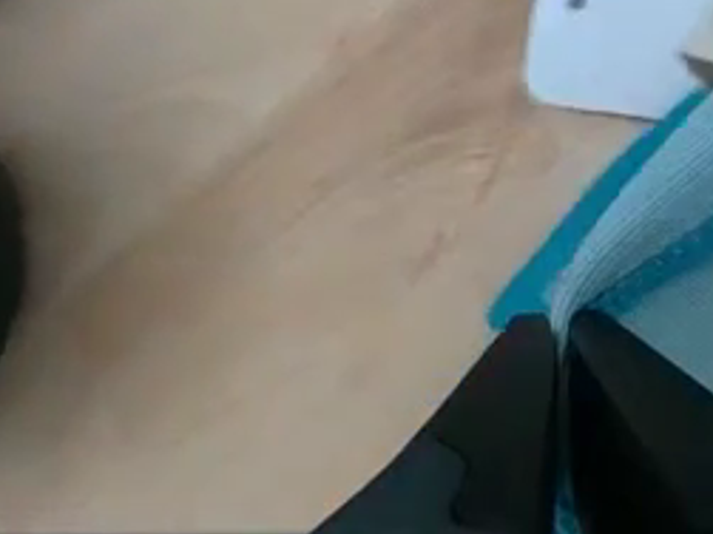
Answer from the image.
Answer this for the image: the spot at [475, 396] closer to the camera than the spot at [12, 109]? Yes.
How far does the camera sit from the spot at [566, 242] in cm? It's about 15.3 centimeters away.
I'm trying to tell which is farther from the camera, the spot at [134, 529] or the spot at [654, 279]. The spot at [134, 529] is deeper.
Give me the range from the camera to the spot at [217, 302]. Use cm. The depth is 18.1 centimeters.
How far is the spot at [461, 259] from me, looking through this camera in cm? That's 16.2 centimeters.
